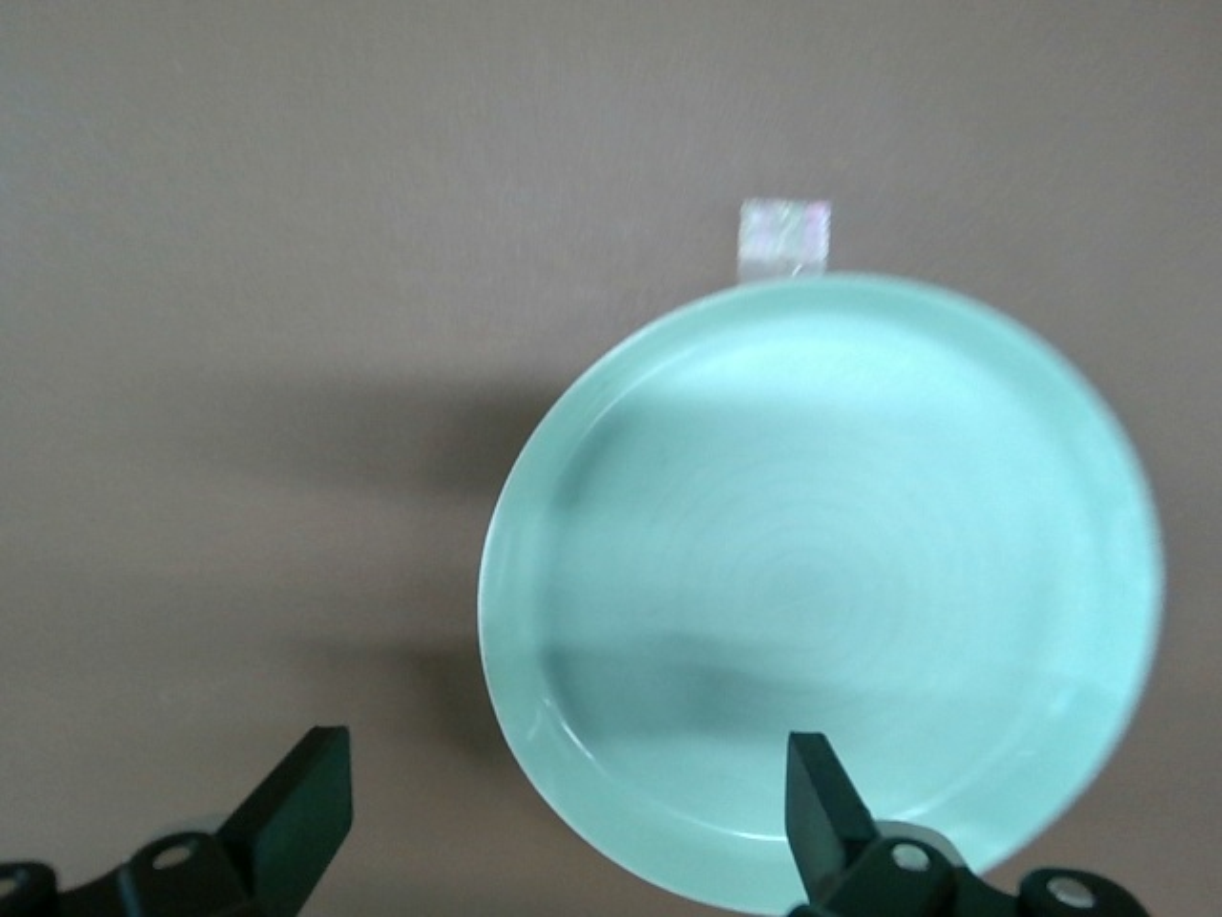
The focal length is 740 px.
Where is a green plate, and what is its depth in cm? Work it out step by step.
Pixel: (833, 505)
Opposite edges: (484, 658), (1153, 517)
Apparent size = √((1153 − 484)² + (658 − 517)²) = 684 px
True size ≈ 18.6 cm
Depth = focal length × true size ÷ apparent size = 740 × 18.6 ÷ 684 = 20.1 cm
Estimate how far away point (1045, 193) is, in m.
0.197
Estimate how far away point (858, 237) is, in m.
0.199
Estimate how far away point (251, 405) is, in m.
0.208
